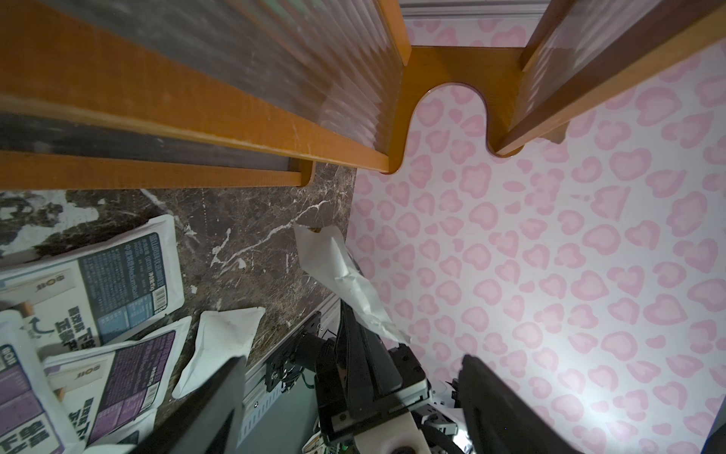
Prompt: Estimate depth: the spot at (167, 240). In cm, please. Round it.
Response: 23 centimeters

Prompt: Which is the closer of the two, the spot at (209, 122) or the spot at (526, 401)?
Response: the spot at (209, 122)

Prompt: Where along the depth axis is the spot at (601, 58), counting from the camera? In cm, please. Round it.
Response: 12 centimeters

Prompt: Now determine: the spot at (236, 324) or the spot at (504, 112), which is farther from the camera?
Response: the spot at (236, 324)

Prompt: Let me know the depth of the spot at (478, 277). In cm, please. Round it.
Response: 72 centimeters

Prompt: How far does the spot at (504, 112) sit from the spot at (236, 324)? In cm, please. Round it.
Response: 42 centimeters

